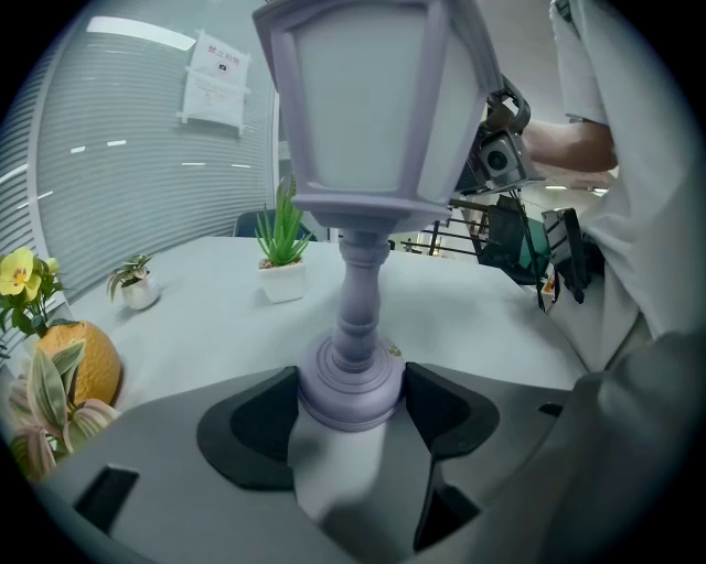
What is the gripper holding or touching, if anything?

The gripper's jaws are around the round base of a light purple lamp-post-style lantern.

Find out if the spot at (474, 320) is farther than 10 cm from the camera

Yes

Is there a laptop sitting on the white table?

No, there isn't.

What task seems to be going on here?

Gripping a decorative lantern

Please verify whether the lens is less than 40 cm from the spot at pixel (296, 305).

Yes

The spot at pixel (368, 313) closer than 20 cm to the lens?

Yes

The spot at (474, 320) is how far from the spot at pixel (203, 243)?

71.8 cm

